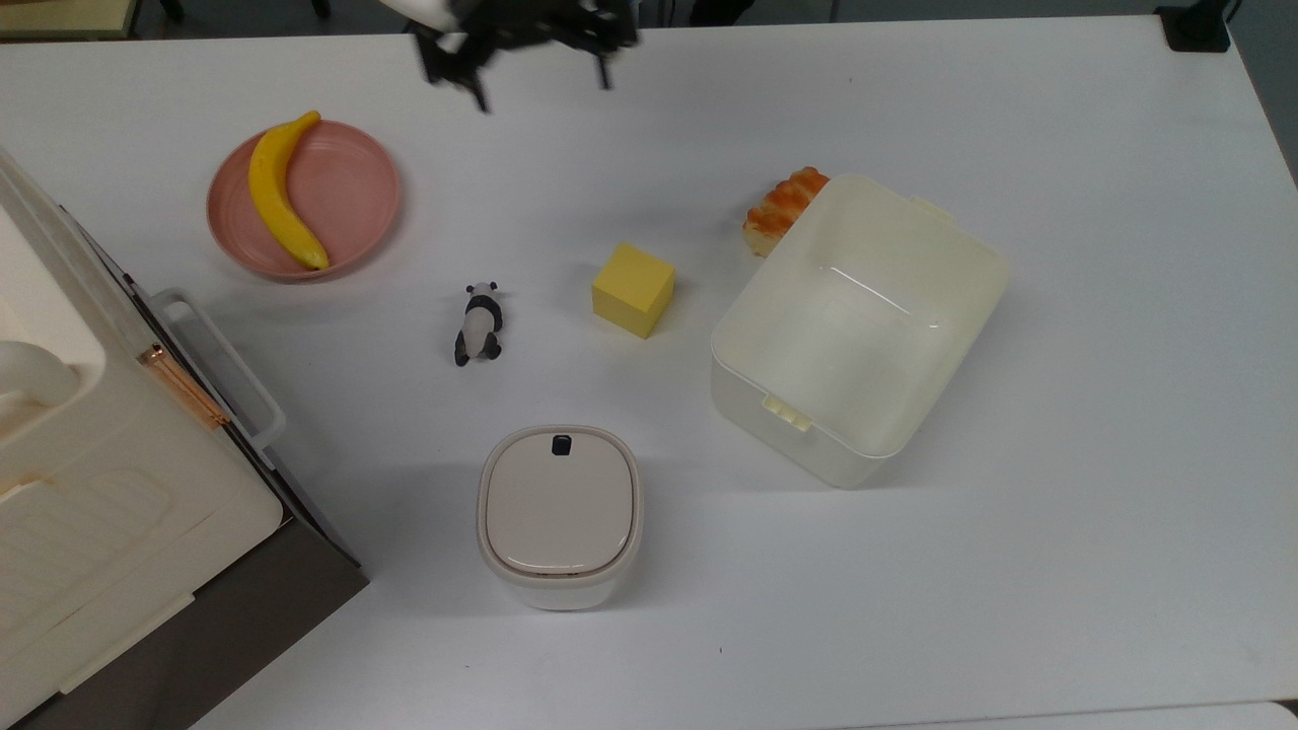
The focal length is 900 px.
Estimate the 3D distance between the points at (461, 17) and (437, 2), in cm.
10.8
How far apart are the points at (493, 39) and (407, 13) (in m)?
0.112
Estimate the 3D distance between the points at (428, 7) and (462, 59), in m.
0.150
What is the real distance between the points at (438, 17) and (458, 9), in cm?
10.1
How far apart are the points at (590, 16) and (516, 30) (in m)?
0.057
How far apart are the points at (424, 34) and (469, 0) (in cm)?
5.8
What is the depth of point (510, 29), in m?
0.597
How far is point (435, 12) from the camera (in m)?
0.480
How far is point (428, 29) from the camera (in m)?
0.584
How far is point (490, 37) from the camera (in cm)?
59.1
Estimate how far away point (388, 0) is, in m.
0.482
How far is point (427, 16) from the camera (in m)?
0.478
